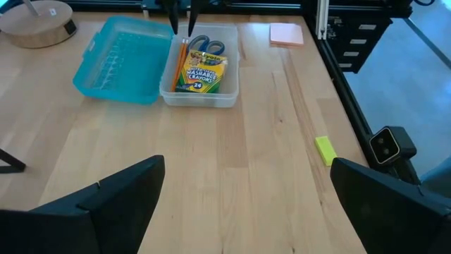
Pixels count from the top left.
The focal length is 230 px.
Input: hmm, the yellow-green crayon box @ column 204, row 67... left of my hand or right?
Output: left
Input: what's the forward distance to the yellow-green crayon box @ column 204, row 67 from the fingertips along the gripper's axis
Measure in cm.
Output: 32.4
